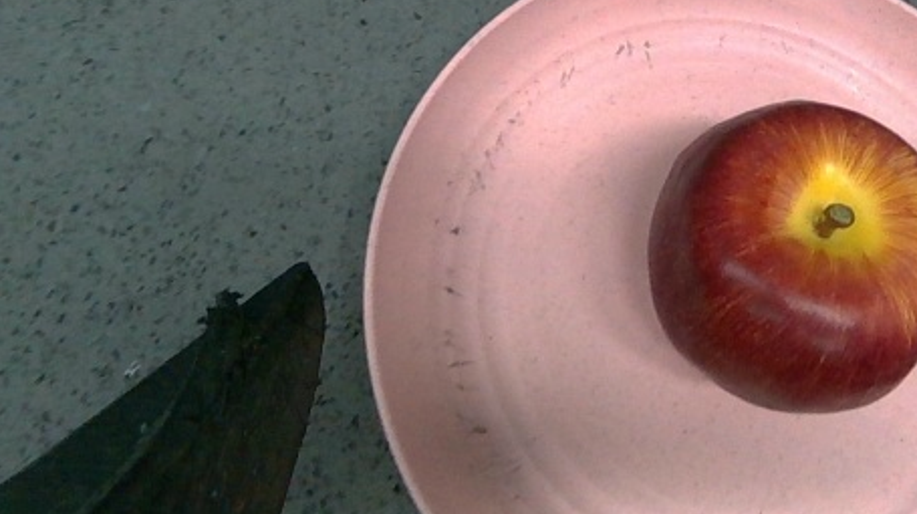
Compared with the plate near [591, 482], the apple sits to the right in the photo.
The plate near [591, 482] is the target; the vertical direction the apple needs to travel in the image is down.
